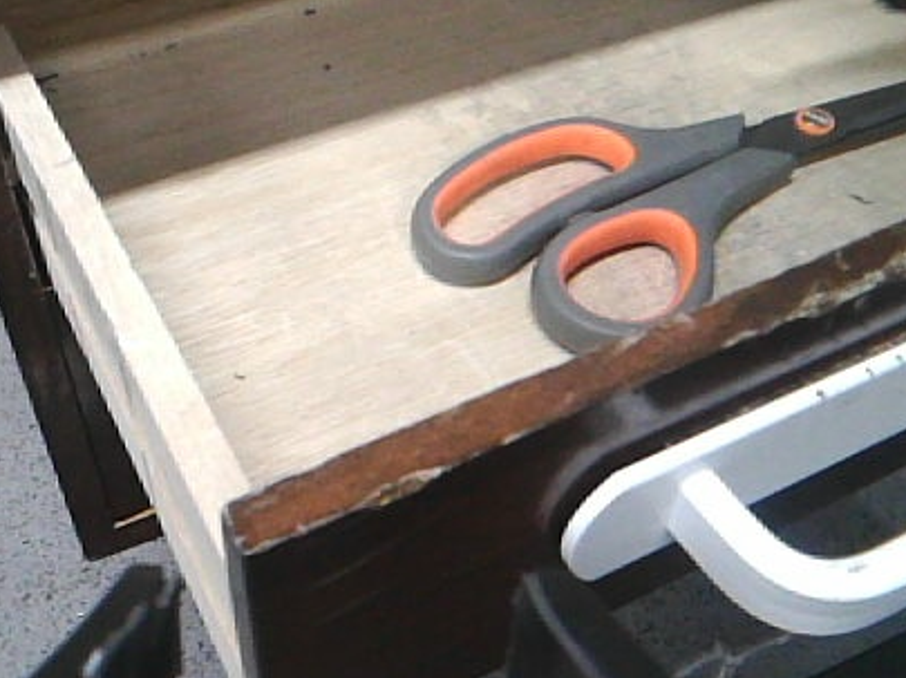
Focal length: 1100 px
A stop to keep the scissors from being dragged toward the gripper should go on which side of the scissors, left or right, in the camera's view?
Answer:
Left
If we cropped this photo down to only its right half, would the scissors still be in it?
Answer:
Yes
